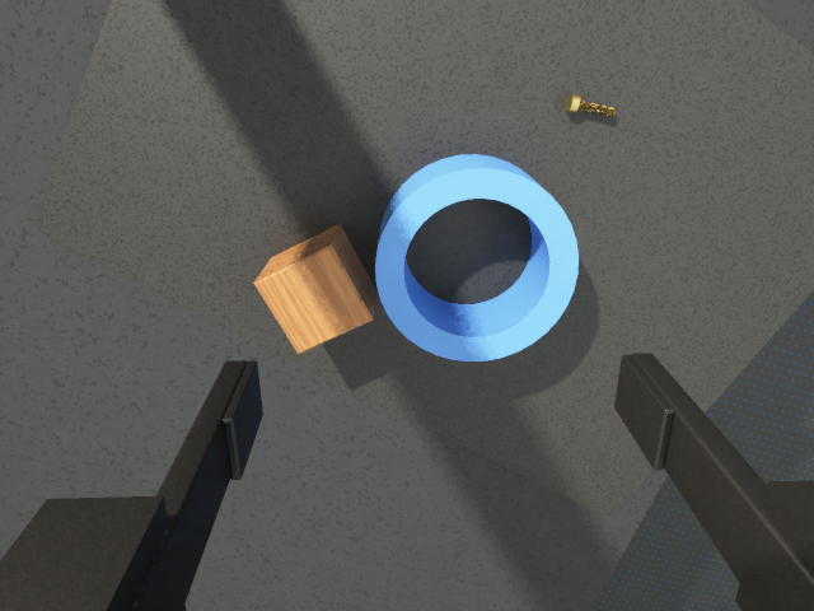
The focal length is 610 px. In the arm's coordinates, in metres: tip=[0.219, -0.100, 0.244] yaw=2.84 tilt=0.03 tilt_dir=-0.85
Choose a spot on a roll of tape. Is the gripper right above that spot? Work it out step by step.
Roll of tape: pixel (503, 312)
Where the gripper would land: (420, 196)
Error right in the picture: about 0.049 m
Error up in the picture: about -0.072 m
Picture right, in the arm's axes = (cos(yaw), sin(yaw)) = (cos(2.84), sin(2.84)) = (-0.955, 0.297)
Picture up, in the arm's axes = (-sin(yaw), cos(yaw)) = (-0.297, -0.955)
Move = error right * picture right + error up * picture up = 0.049 * (-0.955, 0.297) + (-0.072) * (-0.297, -0.955) = (-0.025, 0.083) m
New position = tip + move = (0.219, -0.100) + (-0.025, 0.083) = (0.194, -0.017) m
Length of the move = sqrt((-0.025)^2 + 0.083^2) = 0.087 m
Lined up (within 0.02 m)? 0.087 >= 0.02, so no
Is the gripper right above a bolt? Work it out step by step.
Bolt: pixel (588, 107)
Where the gripper would land: (420, 196)
Error right in the picture: about 0.092 m
Error up in the picture: about 0.039 m
Picture right, in the arm's axes = (cos(yaw), sin(yaw)) = (cos(2.84), sin(2.84)) = (-0.955, 0.297)
Picture up, in the arm's axes = (-sin(yaw), cos(yaw)) = (-0.297, -0.955)
Move = error right * picture right + error up * picture up = 0.092 * (-0.955, 0.297) + 0.039 * (-0.297, -0.955) = (-0.099, -0.010) m
New position = tip + move = (0.219, -0.100) + (-0.099, -0.010) = (0.120, -0.110) m
Length of the move = sqrt((-0.099)^2 + (-0.010)^2) = 0.100 m
Lined up (within 0.02 m)? 0.100 >= 0.02, so no
